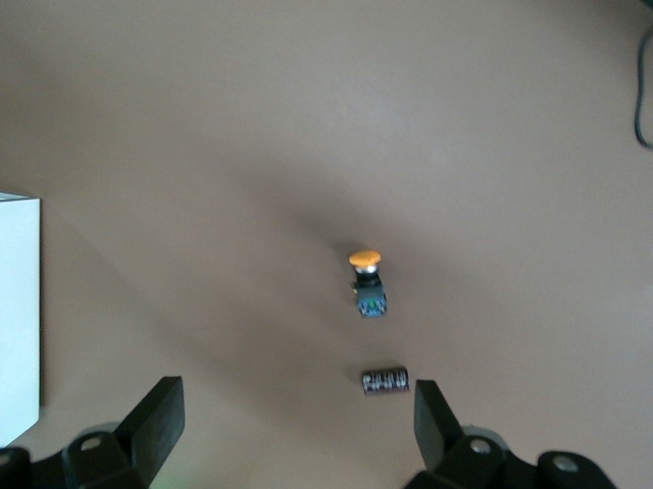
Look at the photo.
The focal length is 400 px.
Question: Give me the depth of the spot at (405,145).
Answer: 477 mm.

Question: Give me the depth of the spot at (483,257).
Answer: 497 mm.

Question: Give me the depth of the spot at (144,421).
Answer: 118 mm.

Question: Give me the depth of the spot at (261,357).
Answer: 556 mm.

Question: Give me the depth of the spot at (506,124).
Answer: 461 mm.

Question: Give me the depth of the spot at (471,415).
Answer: 544 mm.

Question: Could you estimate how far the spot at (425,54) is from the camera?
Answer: 454 mm.

